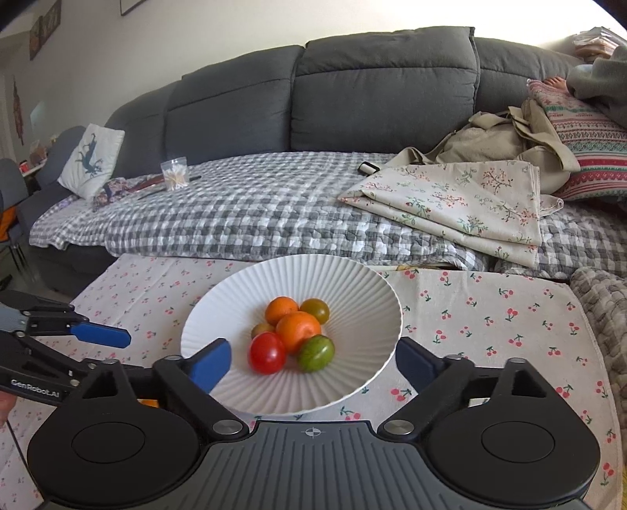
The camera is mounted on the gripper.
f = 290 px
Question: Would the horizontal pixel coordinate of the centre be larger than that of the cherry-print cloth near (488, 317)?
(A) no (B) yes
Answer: (A)

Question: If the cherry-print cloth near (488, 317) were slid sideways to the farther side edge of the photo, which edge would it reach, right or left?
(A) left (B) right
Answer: (A)

